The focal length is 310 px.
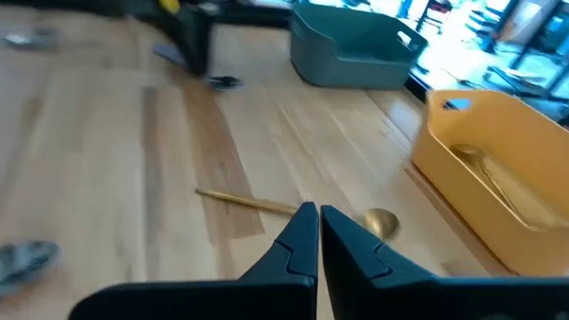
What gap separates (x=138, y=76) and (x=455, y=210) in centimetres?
39.6

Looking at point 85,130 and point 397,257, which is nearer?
point 397,257

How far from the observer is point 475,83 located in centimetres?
290.4

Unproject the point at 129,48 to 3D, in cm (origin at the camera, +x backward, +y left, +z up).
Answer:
(-43.6, 21.6, 15.5)

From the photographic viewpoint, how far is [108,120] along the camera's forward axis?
31.4 cm

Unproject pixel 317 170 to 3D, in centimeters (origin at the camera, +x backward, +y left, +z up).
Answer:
(-31.6, -3.5, -1.1)

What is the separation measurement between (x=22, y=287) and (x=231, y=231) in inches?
5.09

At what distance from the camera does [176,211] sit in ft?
0.81

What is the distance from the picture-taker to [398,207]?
11.68 inches

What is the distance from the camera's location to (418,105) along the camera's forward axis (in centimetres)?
47.3

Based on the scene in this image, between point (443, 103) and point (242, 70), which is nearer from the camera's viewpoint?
point (443, 103)

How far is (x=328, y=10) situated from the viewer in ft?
1.66

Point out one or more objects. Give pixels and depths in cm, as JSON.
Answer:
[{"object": "gold spoon", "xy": [268, 204], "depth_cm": 26.7}]

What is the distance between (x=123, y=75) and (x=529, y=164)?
498 mm

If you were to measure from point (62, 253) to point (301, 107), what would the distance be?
291mm

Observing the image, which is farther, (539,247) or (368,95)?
(368,95)

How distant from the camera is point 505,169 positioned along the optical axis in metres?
0.37

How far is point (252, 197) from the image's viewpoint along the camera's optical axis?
10.78 inches
